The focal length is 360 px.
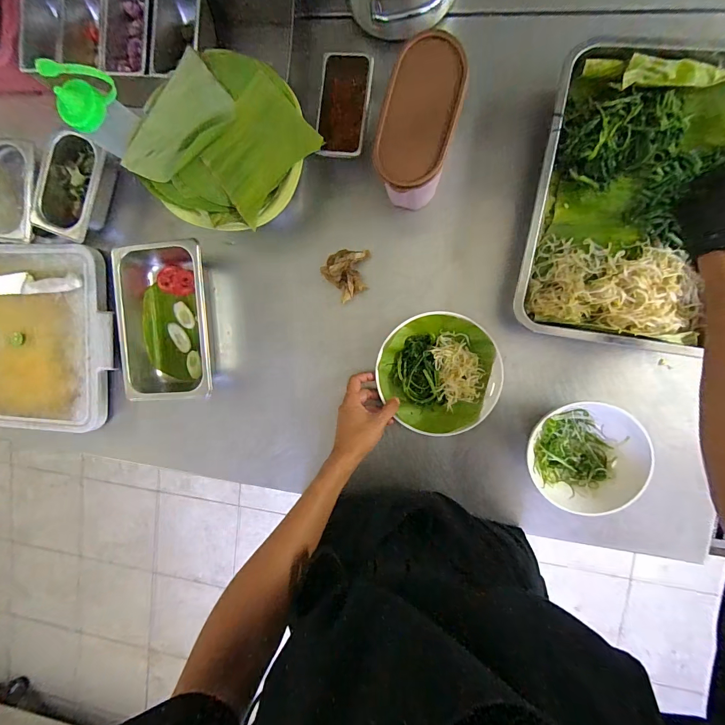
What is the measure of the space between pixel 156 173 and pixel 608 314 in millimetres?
687

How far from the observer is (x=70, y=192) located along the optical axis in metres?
0.63

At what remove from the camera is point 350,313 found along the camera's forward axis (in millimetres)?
598

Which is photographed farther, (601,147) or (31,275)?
(31,275)

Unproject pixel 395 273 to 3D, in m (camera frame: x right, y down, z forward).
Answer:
(0.055, -0.146, 0.589)

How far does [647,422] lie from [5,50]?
118.7 centimetres

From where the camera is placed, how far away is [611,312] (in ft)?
1.72

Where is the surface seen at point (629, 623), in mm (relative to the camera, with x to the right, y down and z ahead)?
(1004, 982, 1351)

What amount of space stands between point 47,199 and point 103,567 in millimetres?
1774

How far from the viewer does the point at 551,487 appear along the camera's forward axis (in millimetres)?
541

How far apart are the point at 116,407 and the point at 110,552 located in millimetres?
1429

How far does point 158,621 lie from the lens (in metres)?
1.65

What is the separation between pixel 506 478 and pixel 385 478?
0.20m

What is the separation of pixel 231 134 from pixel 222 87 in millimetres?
61

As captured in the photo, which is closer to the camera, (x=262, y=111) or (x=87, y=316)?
(x=262, y=111)

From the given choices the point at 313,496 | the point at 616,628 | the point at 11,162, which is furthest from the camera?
the point at 616,628

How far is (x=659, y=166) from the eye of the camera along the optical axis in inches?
19.81

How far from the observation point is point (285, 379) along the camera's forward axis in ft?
2.06

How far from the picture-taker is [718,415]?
1.157 feet

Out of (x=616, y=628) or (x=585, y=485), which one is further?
(x=616, y=628)

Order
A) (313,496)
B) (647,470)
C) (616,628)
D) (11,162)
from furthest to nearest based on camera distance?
(616,628) > (11,162) > (647,470) > (313,496)

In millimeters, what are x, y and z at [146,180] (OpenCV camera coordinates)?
(-314, -264, 522)

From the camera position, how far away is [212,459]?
65.2cm
